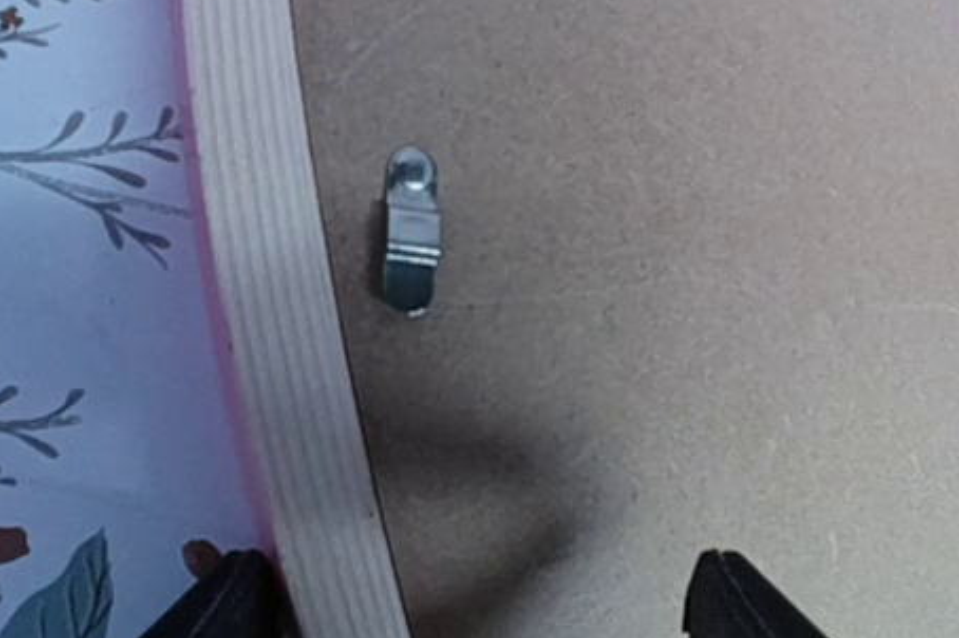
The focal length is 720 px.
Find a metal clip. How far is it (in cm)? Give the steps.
Pixel: (410, 227)
Edge pixels: (411, 146), (411, 315)
Apparent span = 315 - 146 = 169 px
Physical span ≈ 2.6 cm
Depth = focal length * physical span / apparent span = 720 * 2.6 / 169 = 11.1 cm
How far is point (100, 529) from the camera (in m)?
0.09
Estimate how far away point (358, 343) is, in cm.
10.4
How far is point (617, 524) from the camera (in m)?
0.12
